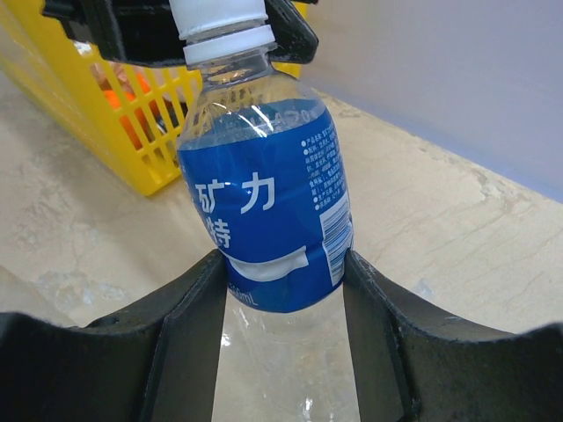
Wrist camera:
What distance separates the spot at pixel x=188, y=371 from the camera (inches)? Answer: Close to 3.6 in.
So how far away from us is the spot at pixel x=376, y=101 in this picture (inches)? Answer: Roughly 17.9 in.
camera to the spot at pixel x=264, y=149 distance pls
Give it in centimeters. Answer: It's roughly 10.8 cm from the lens.
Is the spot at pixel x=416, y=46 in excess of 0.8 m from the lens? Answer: No
